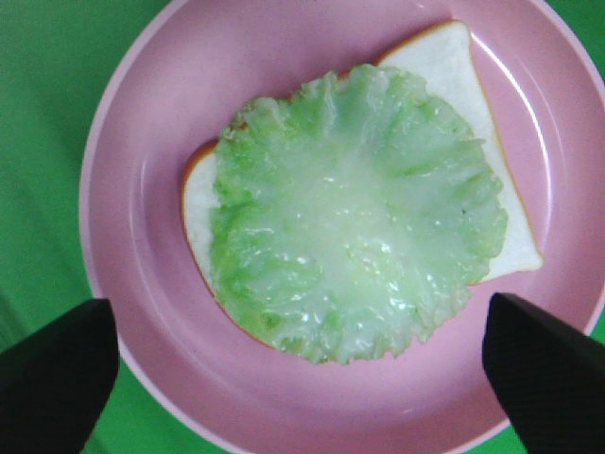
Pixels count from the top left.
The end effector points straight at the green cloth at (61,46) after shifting 9.2 centimetres to the left and 6.5 centimetres up.
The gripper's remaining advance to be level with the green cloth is 9.4 centimetres.
